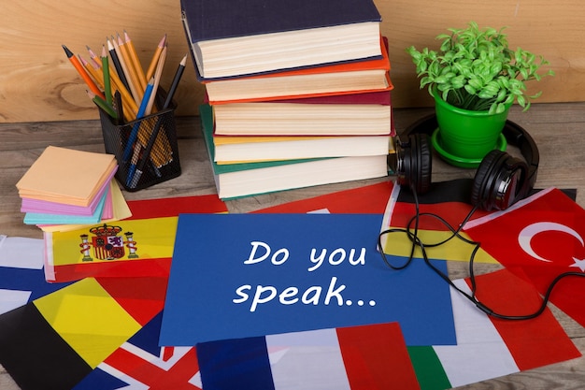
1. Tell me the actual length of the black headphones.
0.17 m
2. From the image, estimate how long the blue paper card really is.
0.30 m
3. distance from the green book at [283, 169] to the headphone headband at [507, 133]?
0.29 m
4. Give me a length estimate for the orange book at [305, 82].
0.20 m
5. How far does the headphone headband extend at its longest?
0.16 m
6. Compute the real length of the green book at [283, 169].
0.20 m
